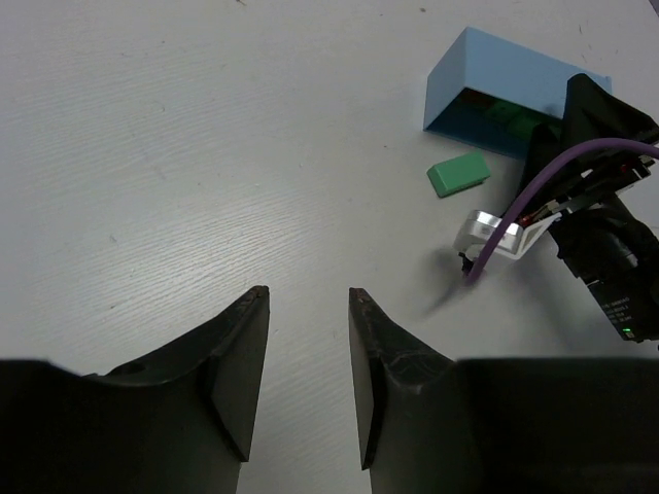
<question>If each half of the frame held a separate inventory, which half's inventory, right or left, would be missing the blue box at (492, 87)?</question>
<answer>Left</answer>
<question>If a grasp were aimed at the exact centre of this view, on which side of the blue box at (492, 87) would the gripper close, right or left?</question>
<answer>Left</answer>
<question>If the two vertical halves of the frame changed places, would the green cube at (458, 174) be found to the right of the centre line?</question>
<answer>No</answer>
